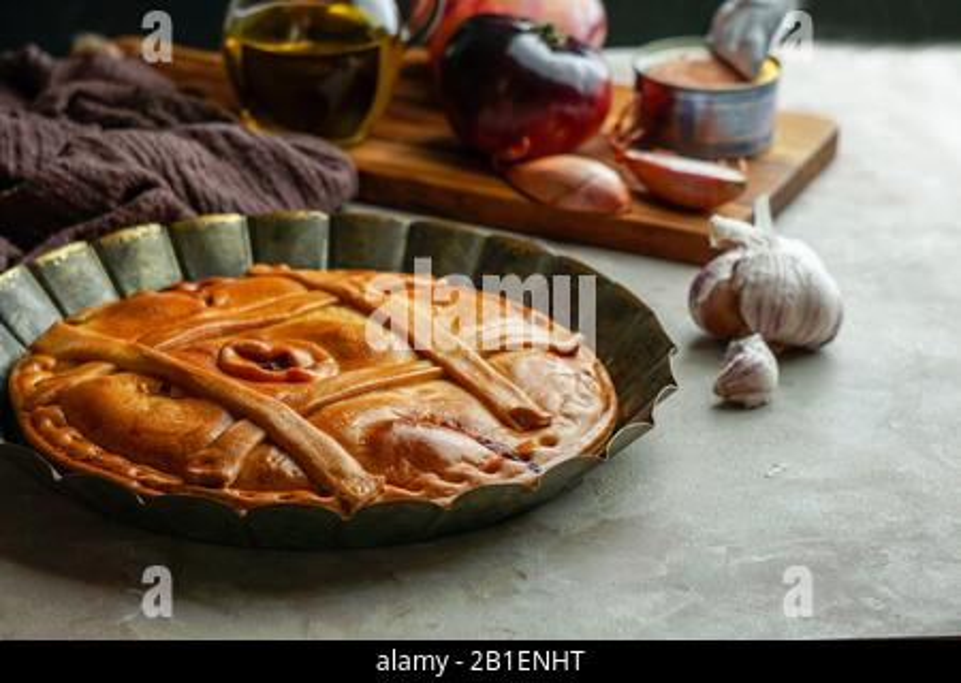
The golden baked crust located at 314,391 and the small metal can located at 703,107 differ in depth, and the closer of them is the golden baked crust.
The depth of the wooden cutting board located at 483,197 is 4 ft.
